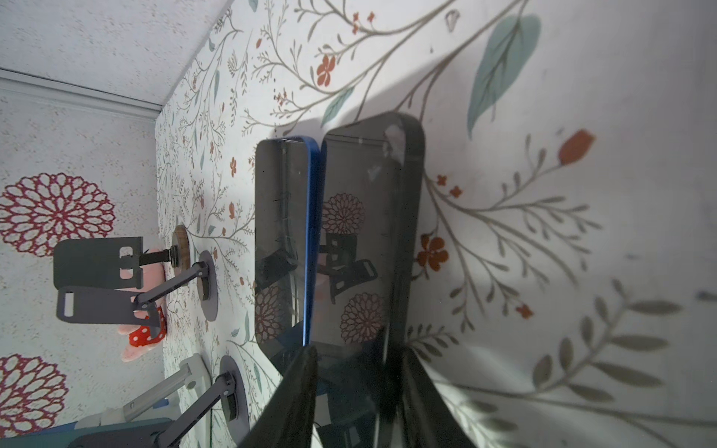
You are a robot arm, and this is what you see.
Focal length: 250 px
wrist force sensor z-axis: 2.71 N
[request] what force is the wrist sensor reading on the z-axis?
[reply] the wrist sensor reads 2.71 N on the z-axis.
[request] What distance separates pixel (434, 360) from the camera? No need to be exact.
[reply] approximately 96 mm
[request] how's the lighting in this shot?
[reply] it's fairly dim, with the right side of the picture in shadow.
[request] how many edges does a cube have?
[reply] a cube has 12 edges.
[request] Is distance camera to the black phone at (360, 232) smaller than 42 mm?
[reply] no
[request] Depth-wise, pixel (636, 253) or the blue-edged phone at (283, 240): which comes first?
[reply] pixel (636, 253)
[request] distance from camera to pixel (257, 50)? No need to be exact.
[reply] approximately 195 mm
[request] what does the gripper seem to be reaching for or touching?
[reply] a dark, glossy phone-like slab
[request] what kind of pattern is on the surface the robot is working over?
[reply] it has thin branches with leaves and small reddish flowers on a pale background.
